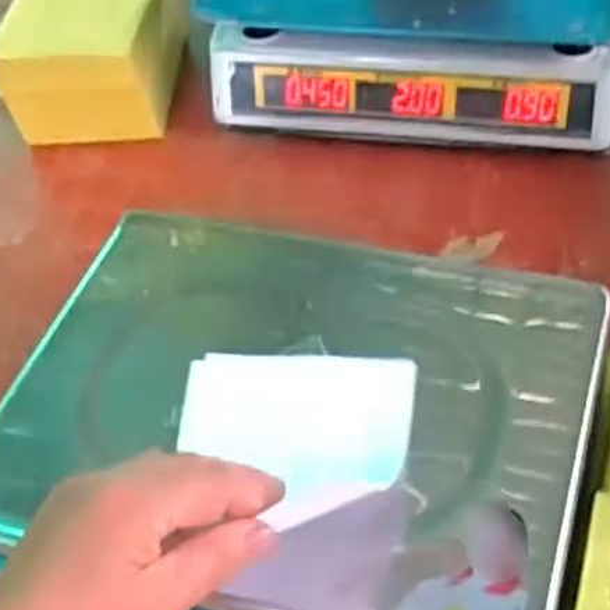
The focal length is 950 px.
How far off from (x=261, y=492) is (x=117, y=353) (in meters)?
0.16

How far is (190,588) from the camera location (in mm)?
349

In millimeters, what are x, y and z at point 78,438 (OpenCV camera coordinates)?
(-114, 67, 482)

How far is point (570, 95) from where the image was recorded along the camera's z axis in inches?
27.24

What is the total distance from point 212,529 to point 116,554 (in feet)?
0.14

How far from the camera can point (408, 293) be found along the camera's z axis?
1.736 ft

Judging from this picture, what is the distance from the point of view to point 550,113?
2.294ft

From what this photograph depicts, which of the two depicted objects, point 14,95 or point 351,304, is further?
point 14,95

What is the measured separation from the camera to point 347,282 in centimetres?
53.6

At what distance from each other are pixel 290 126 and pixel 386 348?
0.32 meters

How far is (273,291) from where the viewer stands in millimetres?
533

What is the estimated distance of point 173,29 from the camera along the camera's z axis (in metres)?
0.86

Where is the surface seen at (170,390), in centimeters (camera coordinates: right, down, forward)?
(-6.9, 4.4, 49.0)

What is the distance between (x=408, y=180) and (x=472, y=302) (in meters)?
0.24

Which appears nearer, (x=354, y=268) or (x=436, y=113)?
(x=354, y=268)

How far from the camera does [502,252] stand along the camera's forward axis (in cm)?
68.2

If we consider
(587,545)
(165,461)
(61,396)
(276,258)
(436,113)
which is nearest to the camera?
(165,461)

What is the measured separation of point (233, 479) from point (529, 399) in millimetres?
172

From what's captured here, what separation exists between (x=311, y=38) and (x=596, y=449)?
414mm

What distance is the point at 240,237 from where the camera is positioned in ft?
1.88

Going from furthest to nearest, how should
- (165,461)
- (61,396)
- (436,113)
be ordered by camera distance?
(436,113)
(61,396)
(165,461)

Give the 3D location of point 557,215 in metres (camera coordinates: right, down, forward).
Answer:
(0.188, -0.067, 0.702)
